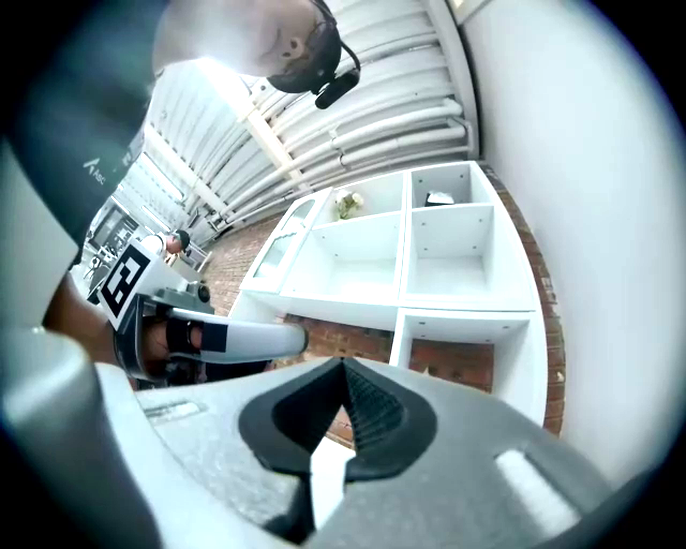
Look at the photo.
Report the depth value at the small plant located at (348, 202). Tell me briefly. Roughly 79.8 cm from the viewpoint.
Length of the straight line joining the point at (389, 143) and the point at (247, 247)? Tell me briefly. Looks like 203.5 cm.
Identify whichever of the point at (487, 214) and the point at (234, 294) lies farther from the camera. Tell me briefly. That would be the point at (234, 294).
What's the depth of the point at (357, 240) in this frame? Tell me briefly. About 70.4 cm from the camera.
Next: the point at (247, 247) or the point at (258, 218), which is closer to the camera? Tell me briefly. The point at (247, 247) is closest.
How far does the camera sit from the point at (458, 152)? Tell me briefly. 96.5 cm from the camera.
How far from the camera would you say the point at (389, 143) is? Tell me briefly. 105.7 cm from the camera.
